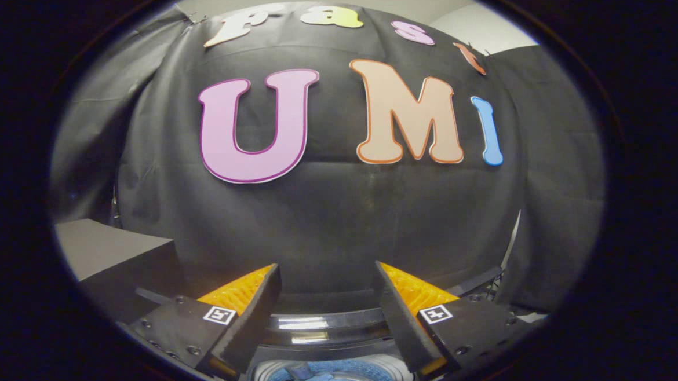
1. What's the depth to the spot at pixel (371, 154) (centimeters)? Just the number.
38.5
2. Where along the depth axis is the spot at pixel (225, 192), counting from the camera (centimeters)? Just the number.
38.1
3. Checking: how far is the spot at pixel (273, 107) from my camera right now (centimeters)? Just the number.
36.5
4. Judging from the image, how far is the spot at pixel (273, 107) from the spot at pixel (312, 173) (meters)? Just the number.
0.195
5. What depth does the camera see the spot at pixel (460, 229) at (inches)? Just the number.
18.5
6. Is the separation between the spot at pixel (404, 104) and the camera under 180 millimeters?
no
